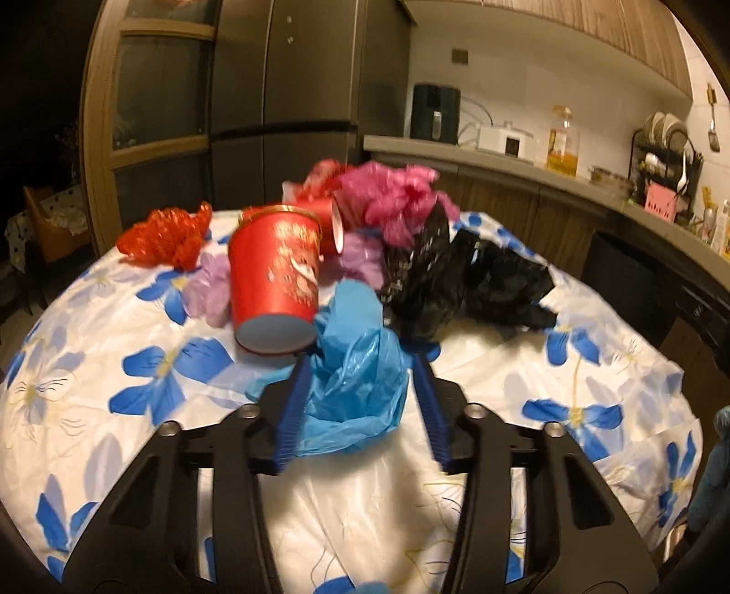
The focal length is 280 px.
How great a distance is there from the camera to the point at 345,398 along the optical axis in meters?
0.114

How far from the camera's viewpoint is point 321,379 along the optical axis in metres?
0.134

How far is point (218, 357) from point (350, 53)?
946 mm

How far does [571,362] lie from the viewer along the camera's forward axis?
0.192 metres

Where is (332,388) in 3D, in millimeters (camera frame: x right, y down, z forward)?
(-12, 41, 112)

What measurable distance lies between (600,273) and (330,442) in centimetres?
44.3

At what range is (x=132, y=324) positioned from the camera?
0.176m

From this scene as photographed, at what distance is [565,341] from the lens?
21.4 centimetres

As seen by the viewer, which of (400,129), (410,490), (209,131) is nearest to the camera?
(410,490)

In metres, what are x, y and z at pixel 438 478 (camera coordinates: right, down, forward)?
(0.040, 0.098, 0.118)

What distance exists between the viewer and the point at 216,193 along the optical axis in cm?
113.3

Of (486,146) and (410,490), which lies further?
(486,146)

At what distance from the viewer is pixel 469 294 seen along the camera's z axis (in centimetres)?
21.3

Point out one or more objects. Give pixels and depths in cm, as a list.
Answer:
- flowered tablecloth (570, 366): 18.9 cm
- red paper cup (274, 283): 15.6 cm
- pink bag (393, 201): 23.8 cm
- crumpled blue plastic bag (356, 370): 11.4 cm
- red bag (164, 238): 25.4 cm

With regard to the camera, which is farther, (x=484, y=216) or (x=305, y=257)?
(x=484, y=216)

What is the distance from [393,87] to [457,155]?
55.0 cm

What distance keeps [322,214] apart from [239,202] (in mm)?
1045

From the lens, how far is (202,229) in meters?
0.306
